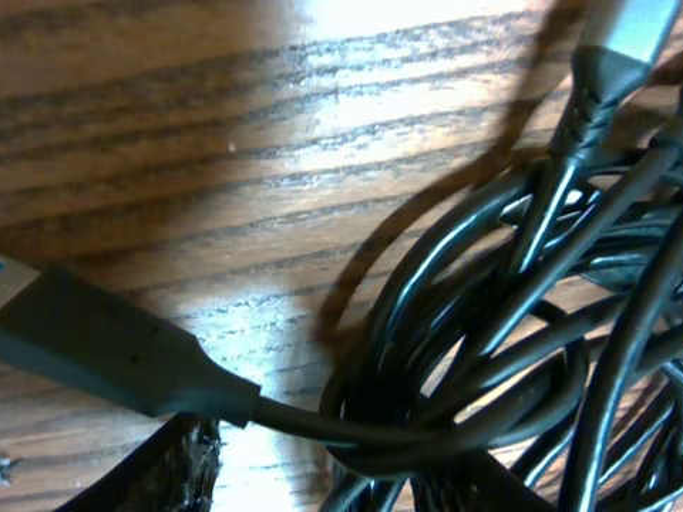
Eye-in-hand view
distance from camera to pixel (521, 251) (cm)?
8.1 centimetres
Looking at this photo, what's the depth of pixel (655, 487) (cm)?
13.4 centimetres
Give me the range from the camera to pixel (454, 336). In cm, please.
8.8 centimetres
Depth to pixel (78, 444), please. In cm, please.
8.9 centimetres
Say the depth of pixel (333, 191). In cm, please.
8.0 centimetres
What's the depth to pixel (635, 68) (cm)?
6.8 centimetres
